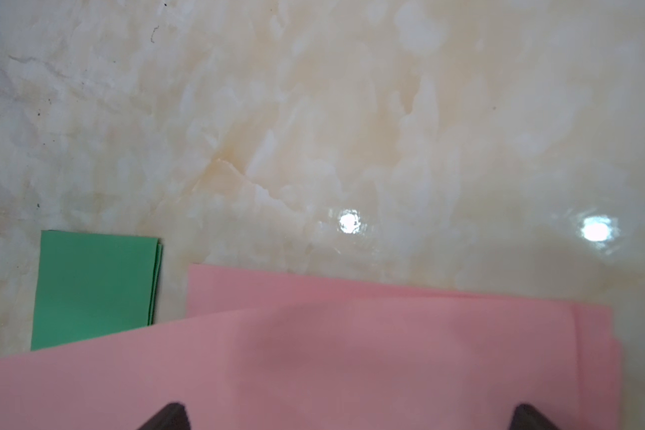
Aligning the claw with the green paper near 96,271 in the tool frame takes 7.4 inches to the left and 1.7 inches down.
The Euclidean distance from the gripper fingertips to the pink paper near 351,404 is 1.3 inches.
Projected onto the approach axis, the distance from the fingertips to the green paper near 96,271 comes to 5.7 inches.
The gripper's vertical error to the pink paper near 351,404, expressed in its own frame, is 0.8 inches down.
